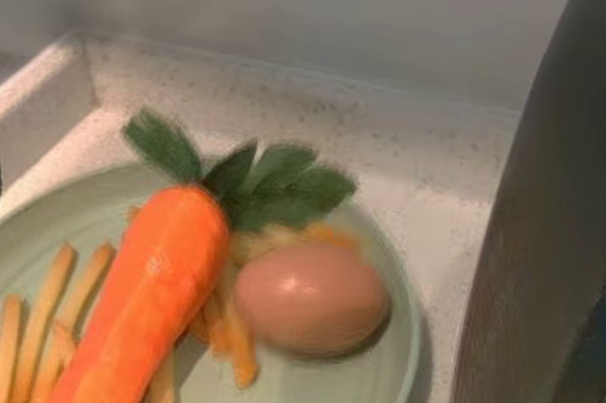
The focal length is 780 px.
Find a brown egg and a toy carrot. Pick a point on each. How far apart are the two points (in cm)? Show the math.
Brown egg: at (310, 295), depth: about 30.0 cm
Toy carrot: at (279, 188), depth: about 35.2 cm
Difference in the image plane: about 4.2 cm
Depth difference = 35.2 - 30.0 = 5.2 cm
Distance = sqrt(difference in the image plane^2 + depth difference^2) = sqrt(4.2^2 + 5.2^2) = 6.7 cm
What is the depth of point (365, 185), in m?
0.374
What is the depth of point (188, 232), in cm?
31.7
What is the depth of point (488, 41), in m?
0.335
